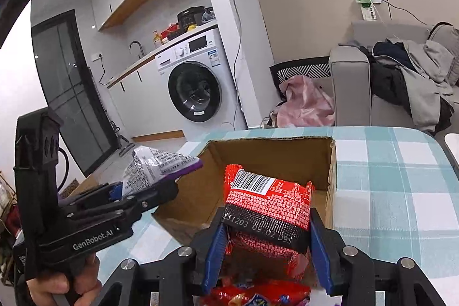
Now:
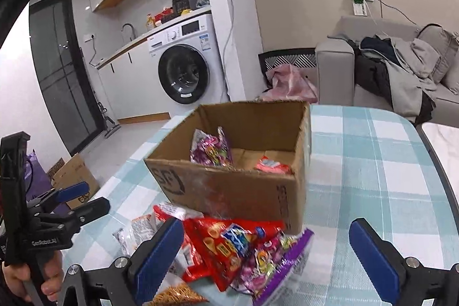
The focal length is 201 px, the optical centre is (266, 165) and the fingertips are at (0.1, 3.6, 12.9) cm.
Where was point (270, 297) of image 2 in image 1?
out of view
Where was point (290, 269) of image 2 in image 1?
out of view
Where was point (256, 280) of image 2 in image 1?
out of view
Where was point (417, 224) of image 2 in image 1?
[447, 265]
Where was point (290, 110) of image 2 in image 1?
[313, 147]
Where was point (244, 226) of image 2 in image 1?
[268, 295]
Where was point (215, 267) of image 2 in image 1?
out of view
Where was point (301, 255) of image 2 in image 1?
out of view
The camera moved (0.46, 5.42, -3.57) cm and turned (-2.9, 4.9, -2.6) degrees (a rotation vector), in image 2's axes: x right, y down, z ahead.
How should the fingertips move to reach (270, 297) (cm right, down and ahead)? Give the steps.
Same point in image 1: out of view, so can't triangulate
Depth ≈ 16.1 cm
Right of the camera ≈ 0.4 cm
Down from the camera ≈ 12.6 cm
Offset = (right, down, depth) - fingertips = (0.4, 12.6, 16.1) - (0.1, 3.6, 12.9) = (0.3, 9.0, 3.2) cm
Between the fingers? no
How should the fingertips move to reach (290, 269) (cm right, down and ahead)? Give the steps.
Same point in image 1: out of view, so can't triangulate
Depth ≈ 16.9 cm
Right of the camera ≈ 2.3 cm
Down from the camera ≈ 9.8 cm
Offset = (right, down, depth) - fingertips = (2.3, 9.8, 16.9) - (0.1, 3.6, 12.9) = (2.2, 6.2, 4.0) cm
Between the fingers? no
